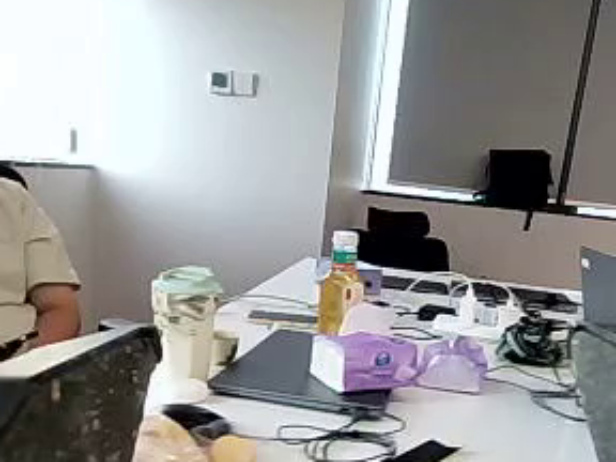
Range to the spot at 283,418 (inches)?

Roughly 28.9 in from the viewpoint.

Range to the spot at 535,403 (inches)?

Roughly 33.2 in from the viewpoint.

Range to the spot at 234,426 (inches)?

Roughly 27.7 in from the viewpoint.

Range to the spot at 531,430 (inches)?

Roughly 29.6 in from the viewpoint.

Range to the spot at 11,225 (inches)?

Roughly 51.5 in from the viewpoint.

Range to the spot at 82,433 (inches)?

Roughly 3.0 in from the viewpoint.

